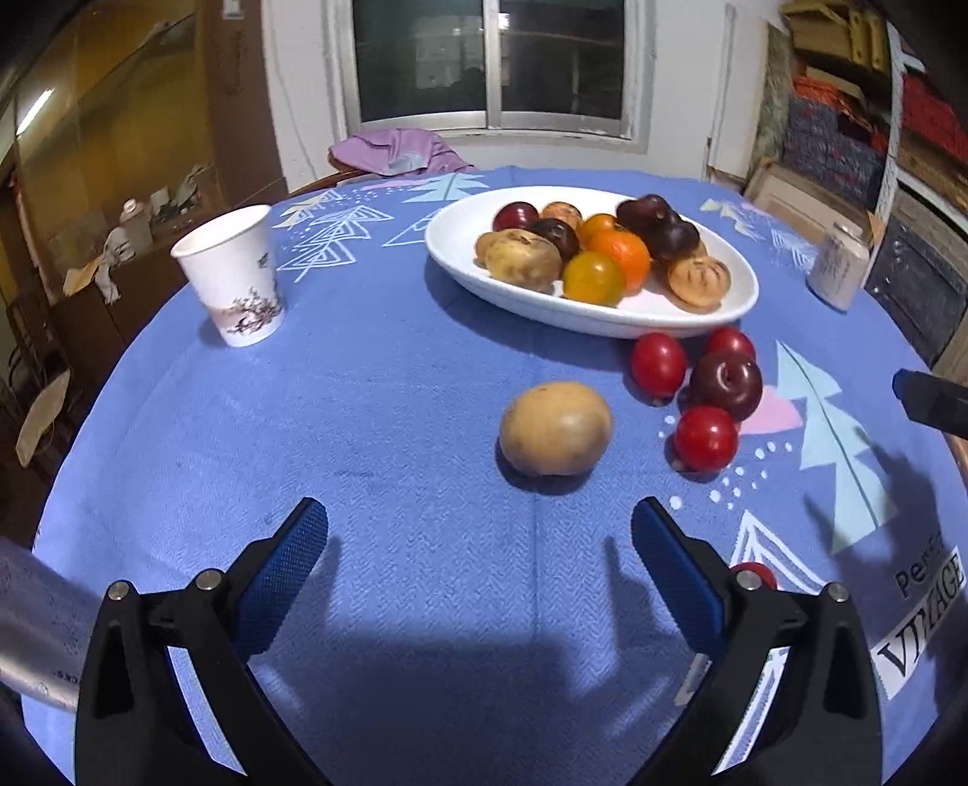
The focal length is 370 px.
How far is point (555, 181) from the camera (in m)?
0.452
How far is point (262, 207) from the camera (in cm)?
19.9
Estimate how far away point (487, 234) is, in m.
0.237
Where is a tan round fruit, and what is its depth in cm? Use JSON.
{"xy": [555, 428], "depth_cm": 12.8}
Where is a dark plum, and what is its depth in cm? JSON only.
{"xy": [725, 384], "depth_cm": 14.6}
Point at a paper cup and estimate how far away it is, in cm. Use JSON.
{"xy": [233, 285], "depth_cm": 19.0}
